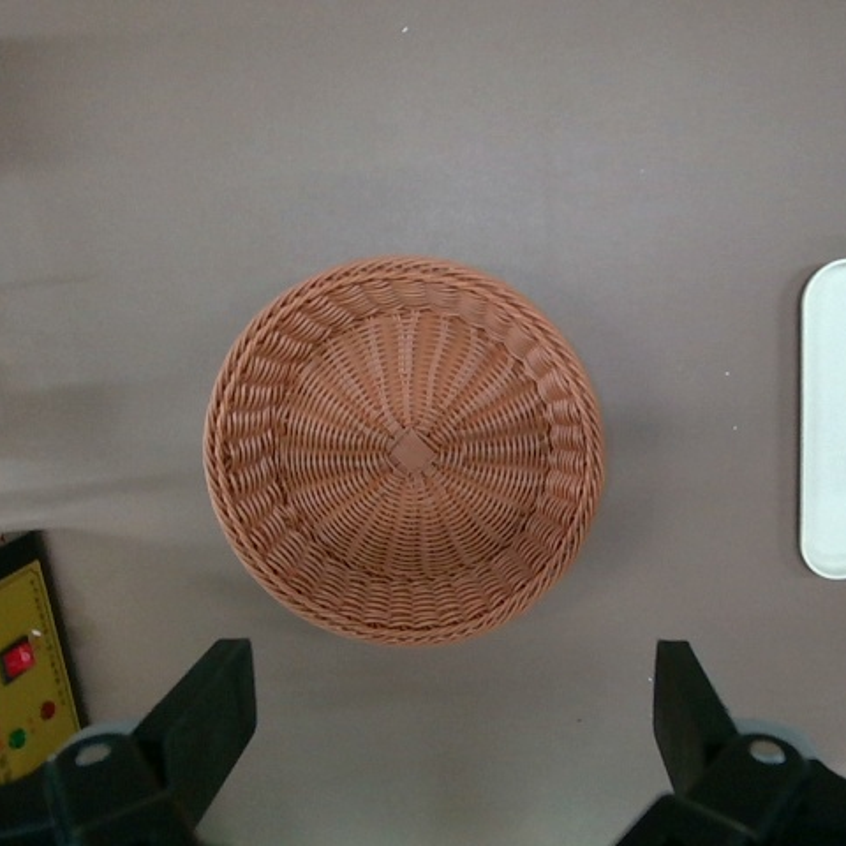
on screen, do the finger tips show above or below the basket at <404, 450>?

The finger tips appear below the basket at <404, 450> in the camera image.

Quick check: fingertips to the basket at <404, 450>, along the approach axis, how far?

In the pointing direction, the distance still to close between the jaws and the basket at <404, 450> is 15.0 inches.

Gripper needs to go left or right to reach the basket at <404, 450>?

In the photo, the basket at <404, 450> is found to the left of the gripper.

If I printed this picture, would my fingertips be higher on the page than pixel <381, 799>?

Yes.

